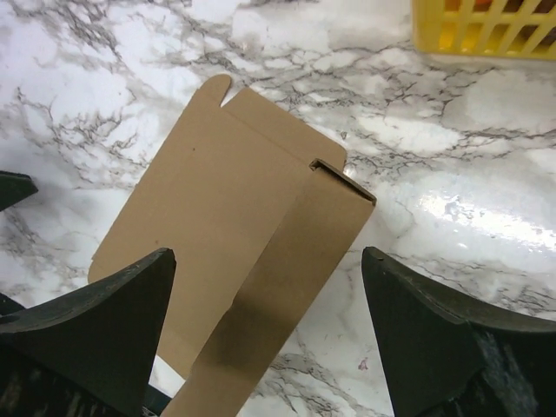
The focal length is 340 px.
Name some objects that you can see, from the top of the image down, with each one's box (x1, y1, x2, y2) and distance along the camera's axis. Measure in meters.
- yellow plastic basket: [412, 0, 556, 60]; 0.203 m
- brown cardboard box: [89, 76, 375, 417]; 0.295 m
- dark green object: [0, 171, 37, 211]; 0.280 m

